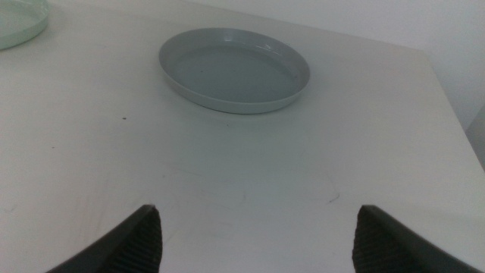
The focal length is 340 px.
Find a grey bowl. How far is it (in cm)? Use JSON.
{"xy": [233, 69], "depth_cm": 43.8}
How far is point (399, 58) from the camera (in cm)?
54.0
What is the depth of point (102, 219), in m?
0.245
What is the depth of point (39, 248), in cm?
22.2
